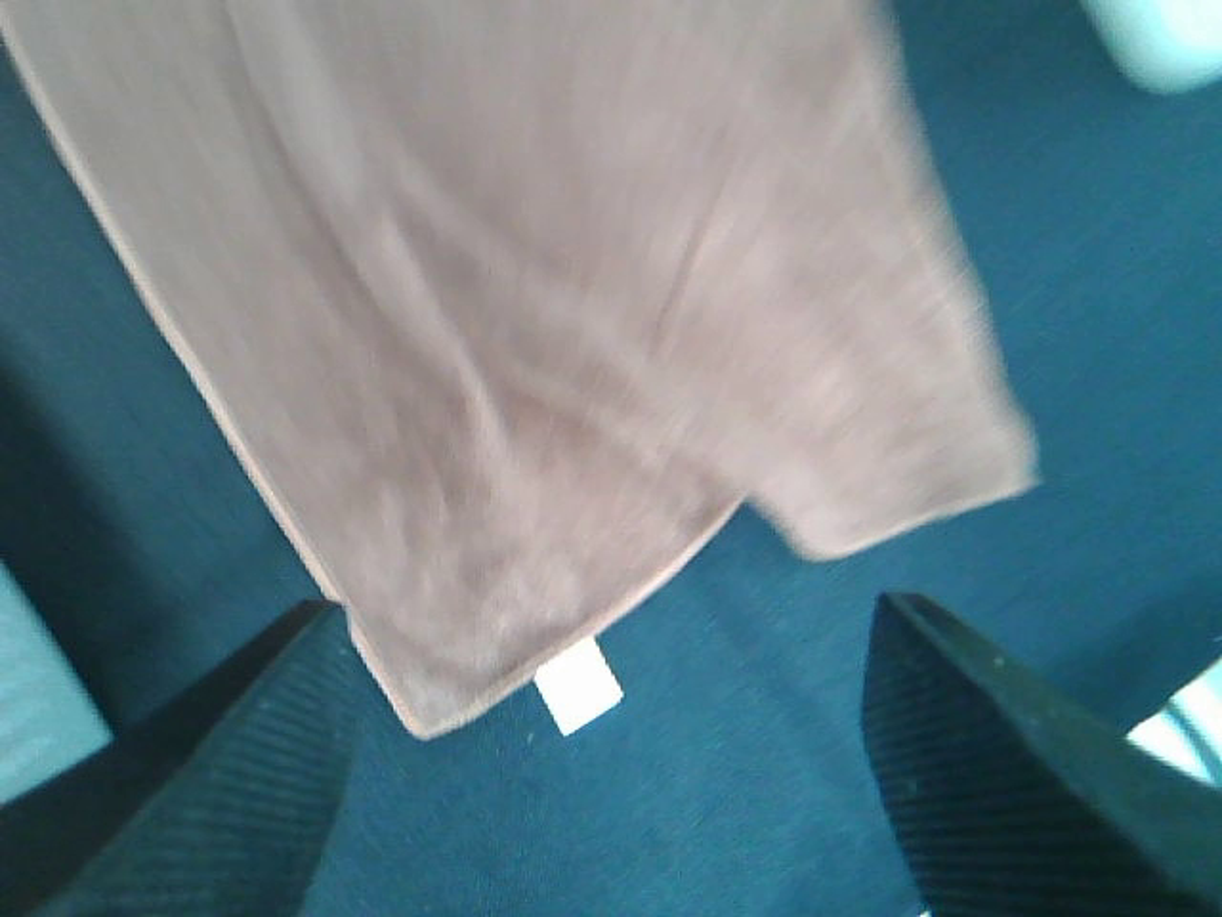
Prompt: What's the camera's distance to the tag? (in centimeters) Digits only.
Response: 40.8

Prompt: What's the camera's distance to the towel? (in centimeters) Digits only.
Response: 41.7

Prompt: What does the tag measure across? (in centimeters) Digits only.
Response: 3.2

